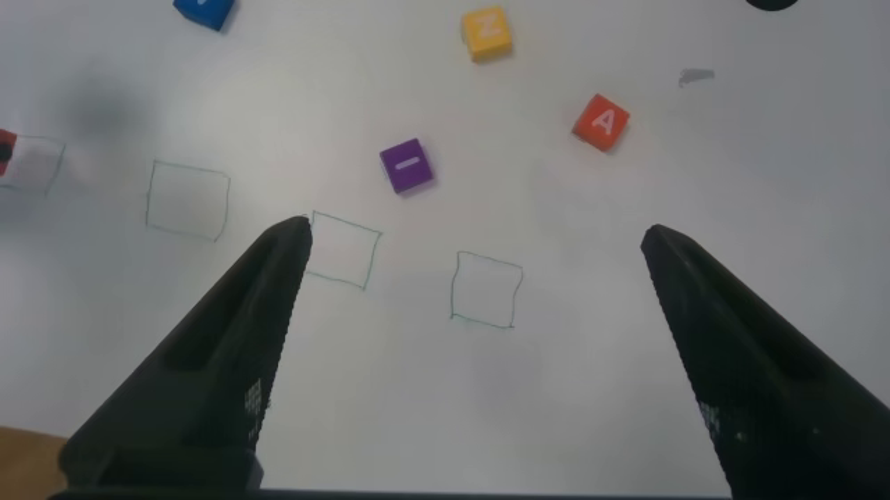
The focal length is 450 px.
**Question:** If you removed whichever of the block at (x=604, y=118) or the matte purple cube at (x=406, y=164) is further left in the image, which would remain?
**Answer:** the block

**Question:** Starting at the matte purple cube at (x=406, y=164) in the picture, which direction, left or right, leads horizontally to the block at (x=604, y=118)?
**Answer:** right

